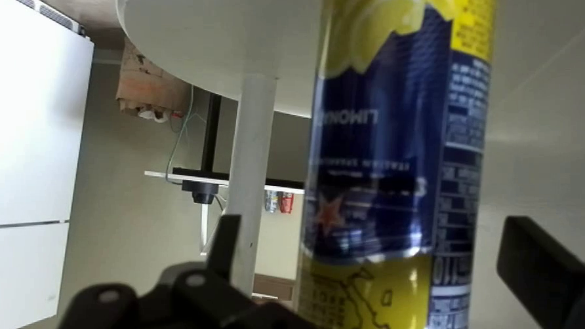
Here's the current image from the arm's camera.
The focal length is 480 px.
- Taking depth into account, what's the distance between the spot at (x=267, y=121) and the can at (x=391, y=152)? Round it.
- 31 centimeters.
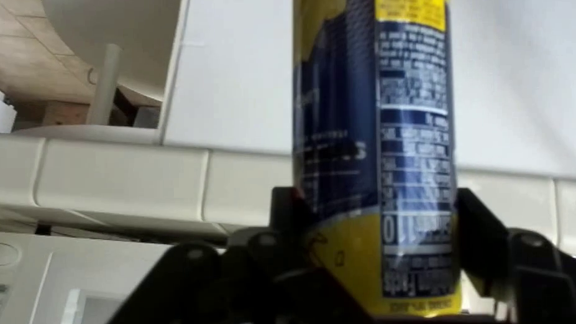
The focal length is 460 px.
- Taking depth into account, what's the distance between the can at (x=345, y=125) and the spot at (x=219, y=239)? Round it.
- 42 centimeters.
